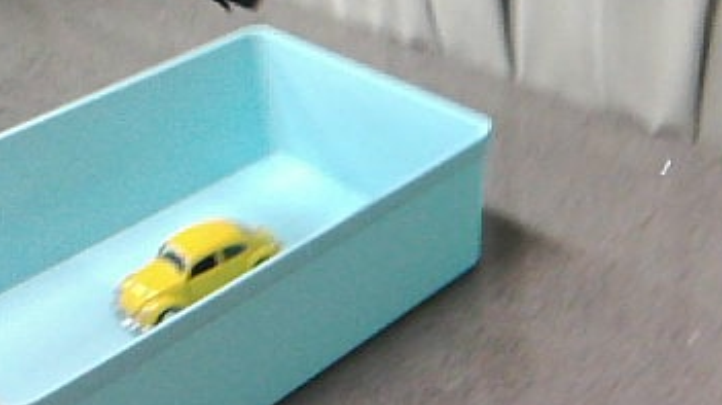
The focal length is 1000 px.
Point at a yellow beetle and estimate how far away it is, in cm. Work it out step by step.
Location: (210, 253)
Edge pixels: (115, 309), (252, 229)
Size in the image = sqrt((252 - 115)^2 + (309 - 229)^2) = 159 px
True size ≈ 9.7 cm
Depth = focal length * true size / size in the image = 1000 * 9.7 / 159 = 61.0 cm
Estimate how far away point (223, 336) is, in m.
0.512
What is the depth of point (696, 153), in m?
0.775
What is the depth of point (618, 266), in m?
0.671
